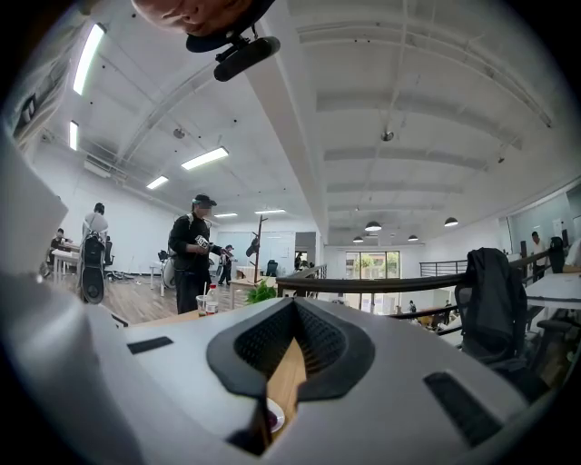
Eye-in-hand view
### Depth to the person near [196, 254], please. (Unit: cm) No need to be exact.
120 centimetres.

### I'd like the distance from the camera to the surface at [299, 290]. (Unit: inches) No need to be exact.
32 inches.

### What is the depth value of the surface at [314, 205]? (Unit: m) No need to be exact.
2.41 metres.

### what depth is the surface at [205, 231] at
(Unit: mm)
1375 millimetres.

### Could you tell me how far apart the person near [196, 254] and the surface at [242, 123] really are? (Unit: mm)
2518 millimetres.

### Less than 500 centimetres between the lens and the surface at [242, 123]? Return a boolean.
True

